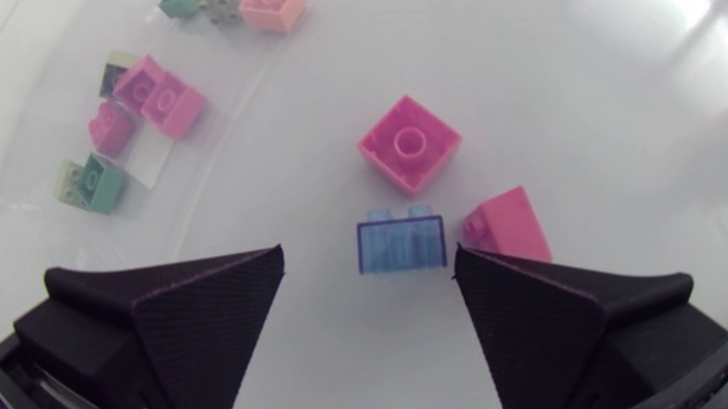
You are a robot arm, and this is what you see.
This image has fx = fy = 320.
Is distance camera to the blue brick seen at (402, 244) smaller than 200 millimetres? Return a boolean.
true

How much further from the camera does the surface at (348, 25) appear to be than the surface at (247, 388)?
26 millimetres

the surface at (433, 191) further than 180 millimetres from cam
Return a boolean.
false

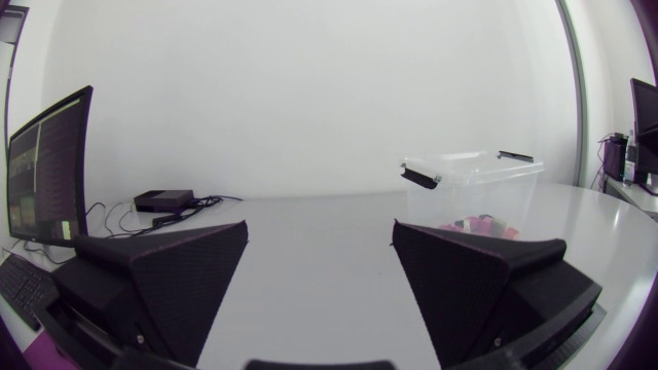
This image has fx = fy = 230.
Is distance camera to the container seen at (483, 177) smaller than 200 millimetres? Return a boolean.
false

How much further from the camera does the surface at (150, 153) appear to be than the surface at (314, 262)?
387 millimetres

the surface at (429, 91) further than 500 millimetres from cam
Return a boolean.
true

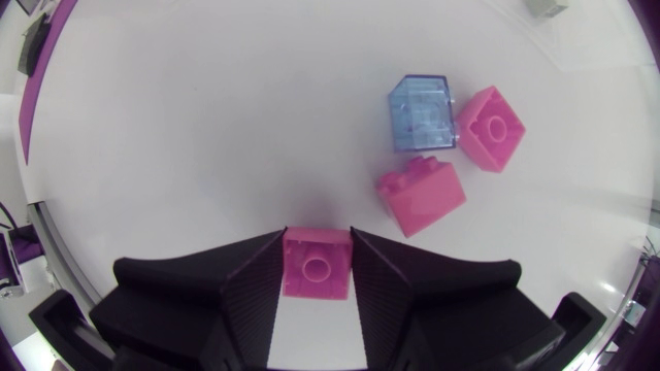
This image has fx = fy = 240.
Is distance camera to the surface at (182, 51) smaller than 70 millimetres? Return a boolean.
false

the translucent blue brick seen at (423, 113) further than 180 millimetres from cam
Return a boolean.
false

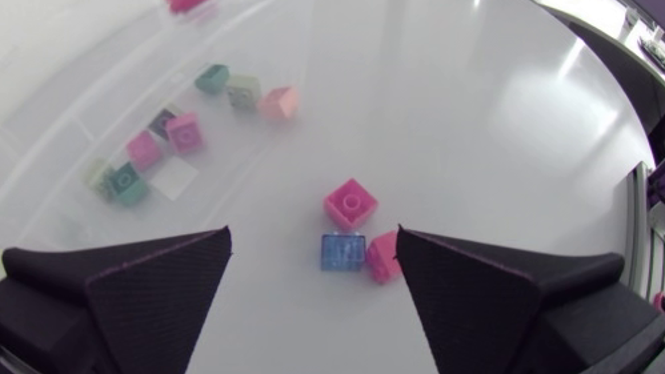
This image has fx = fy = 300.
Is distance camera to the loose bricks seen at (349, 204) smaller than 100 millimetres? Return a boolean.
false

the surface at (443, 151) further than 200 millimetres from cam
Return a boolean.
true

